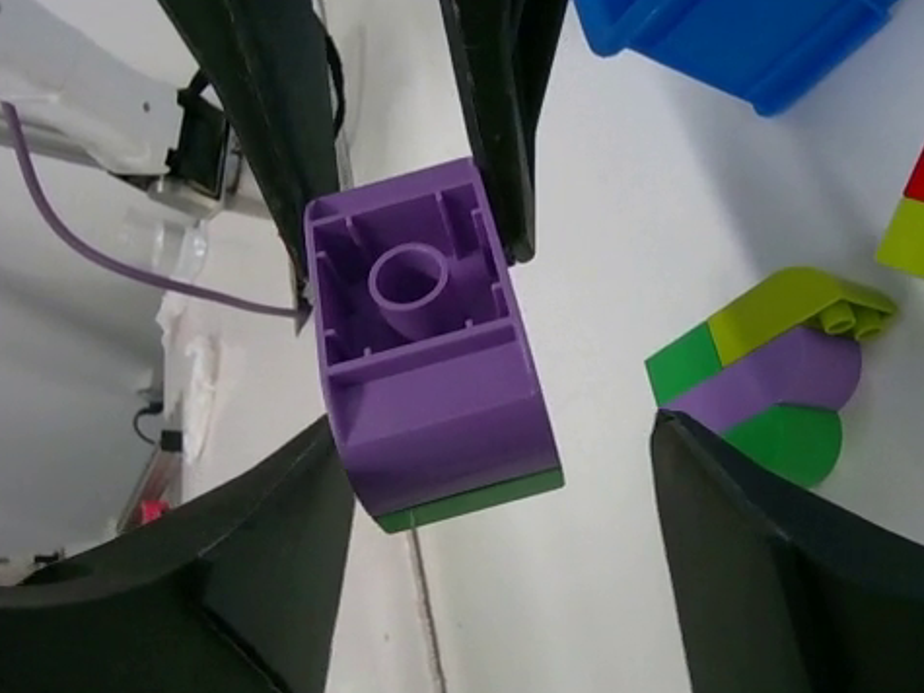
If the photo were rotated 90 degrees clockwise, would the purple brick at (436, 409) appear above or below the green brick at (687, 361)? above
Consider two claims. First: the purple brick at (436, 409) is farther from the lens than the green brick at (687, 361). Second: the green brick at (687, 361) is farther from the lens than the purple brick at (436, 409). Which one is wrong, the second claim or the first claim? the first claim
With left and right reversed by mistake, which of the green brick at (687, 361) or the purple brick at (436, 409) would be picked as 'the one on the left'? the green brick
If an ultrasonic sensor beside the lens pinged both, which echo would return first: the green brick at (687, 361) or the purple brick at (436, 409)? the purple brick
